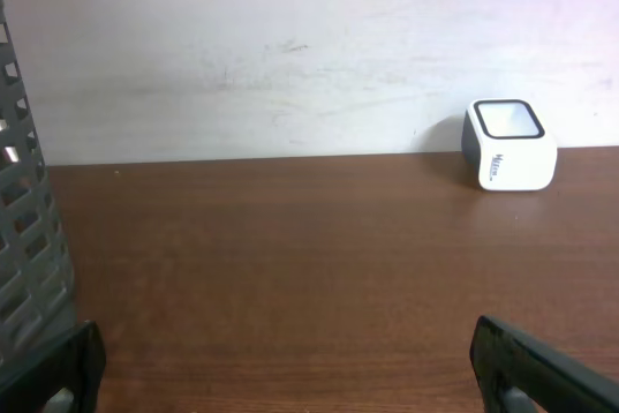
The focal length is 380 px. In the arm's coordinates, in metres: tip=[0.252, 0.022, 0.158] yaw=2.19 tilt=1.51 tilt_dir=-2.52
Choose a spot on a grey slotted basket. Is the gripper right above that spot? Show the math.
Grey slotted basket: pixel (19, 267)
Where the gripper would land: below the image
Offset right in the image ≈ -0.194 m
Offset up in the image ≈ 0.136 m
Image right, in the arm's axes = (cos(yaw), sin(yaw)) = (cos(2.19), sin(2.19)) = (-0.580, 0.814)
Image up, in the arm's axes = (-sin(yaw), cos(yaw)) = (-0.814, -0.580)
Move = offset right × image right + offset up × image up = -0.194 × (-0.580, 0.814) + 0.136 × (-0.814, -0.580) = (0.002, -0.237) m
Target = tip + move = (0.252, 0.022) + (0.002, -0.237) = (0.254, -0.215) m
Length of the move = √(0.002² + (-0.237)²) = 0.237 m
Lined up (within 0.02 m)? 0.237 ≥ 0.02, so no
